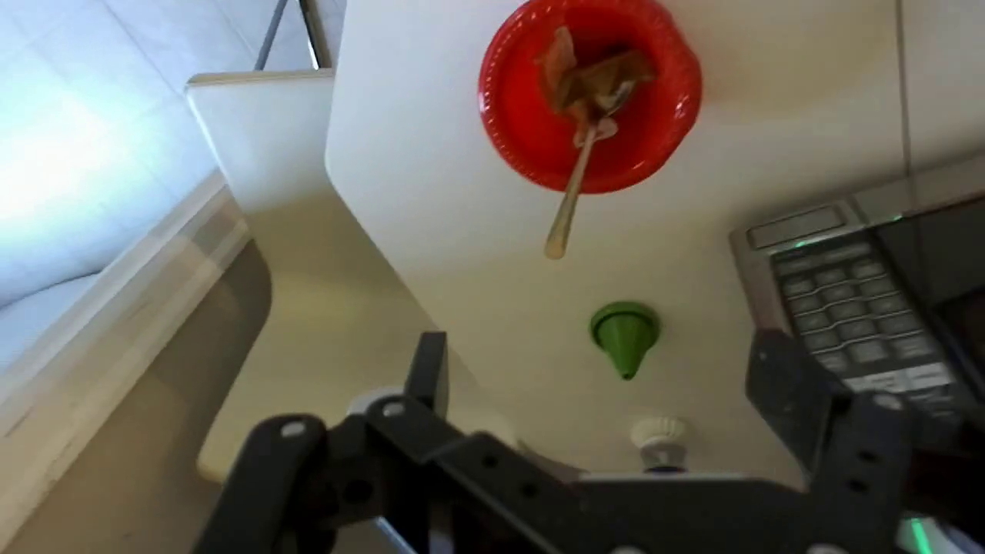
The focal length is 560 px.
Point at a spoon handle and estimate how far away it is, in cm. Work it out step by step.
Position in the image: (555, 247)
Endpoints: (552, 258), (587, 128)
Size in pixels = sqrt((587 - 552)^2 + (258 - 128)^2) = 135 px
Actual size: about 10.3 cm
Distance = focal length * actual size / size in pixels = 560 * 10.3 / 135 = 42.7 cm
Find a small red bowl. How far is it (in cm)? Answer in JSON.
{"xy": [613, 25], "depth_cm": 37.2}
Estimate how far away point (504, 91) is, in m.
0.397
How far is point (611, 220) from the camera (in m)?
0.500
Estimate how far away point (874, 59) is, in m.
0.389
